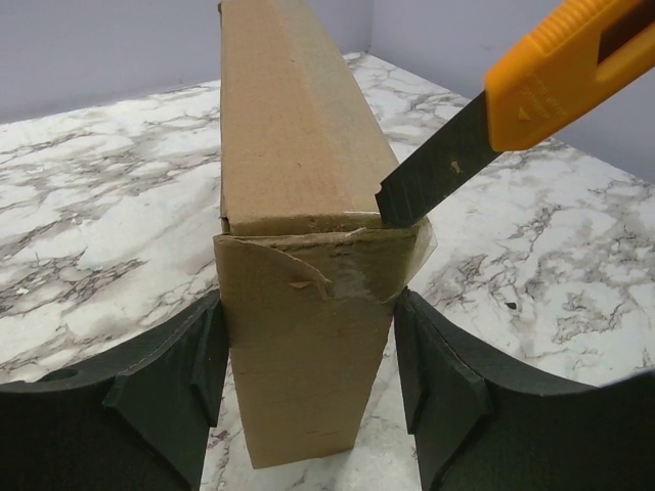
Q: What's the distance from the claw tips to the metal blade located at [457, 150]? (in centimetres) Roughly is fine.
A: ~8 centimetres
Q: What's the distance from the claw tips to the orange utility knife located at [592, 46]? (in centimetres) Roughly is fine.
A: ~11 centimetres
Q: What's the distance from the claw tips to the box located at [312, 271]? (in centimetres) Roughly is fine.
A: ~3 centimetres
